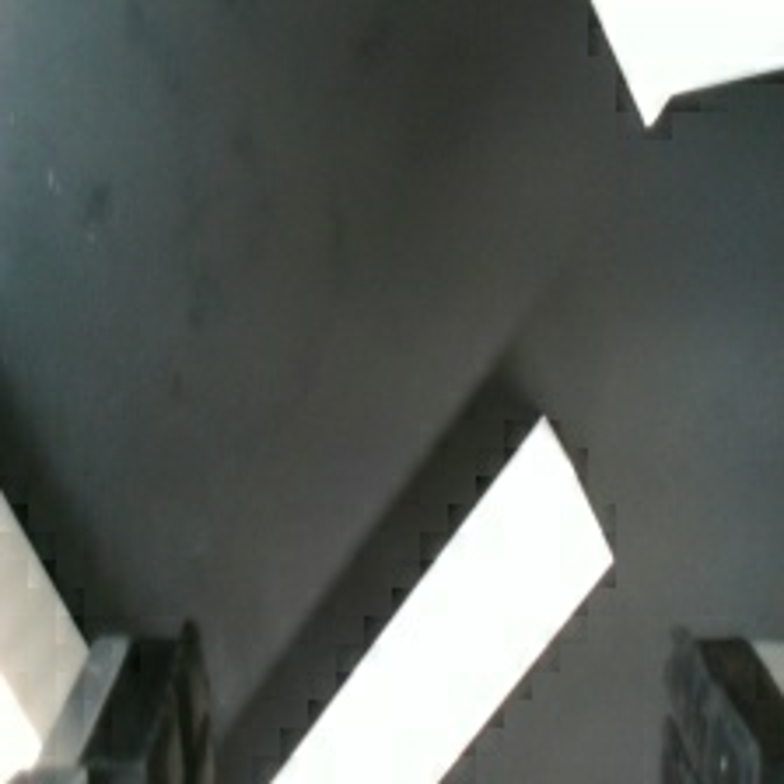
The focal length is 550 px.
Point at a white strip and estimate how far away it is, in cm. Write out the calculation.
Position in the image: (533, 547)
Endpoints: (410, 601), (517, 680)
Size in pixels = √((517 − 410)² + (680 − 601)²) = 133 px
Physical size ≈ 4.0 cm
Distance = focal length × physical size ÷ size in pixels = 550 × 4.0 ÷ 133 = 16.5 cm
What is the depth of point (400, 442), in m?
0.185
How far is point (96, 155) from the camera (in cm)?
17.5
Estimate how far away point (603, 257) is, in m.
0.177
